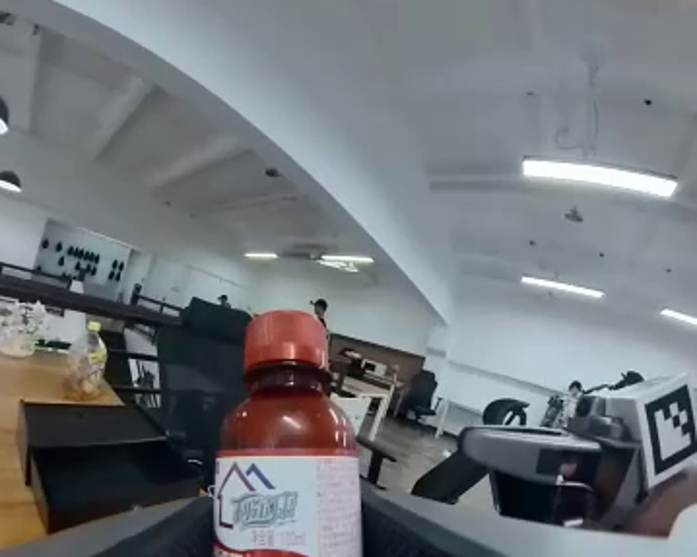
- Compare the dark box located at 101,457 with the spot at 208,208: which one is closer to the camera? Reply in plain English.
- Of the dark box located at 101,457 and the spot at 208,208, the lower depth value goes to the dark box located at 101,457.
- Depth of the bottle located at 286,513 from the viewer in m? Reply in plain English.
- The distance between the lens and the bottle located at 286,513 is 0.06 m.
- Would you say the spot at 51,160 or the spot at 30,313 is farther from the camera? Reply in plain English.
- Of the spot at 51,160 and the spot at 30,313, the camera is farther from the spot at 51,160.
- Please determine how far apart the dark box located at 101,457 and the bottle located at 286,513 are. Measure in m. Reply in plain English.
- From the dark box located at 101,457 to the bottle located at 286,513 it is 0.47 m.
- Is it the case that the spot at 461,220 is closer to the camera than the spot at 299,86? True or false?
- false
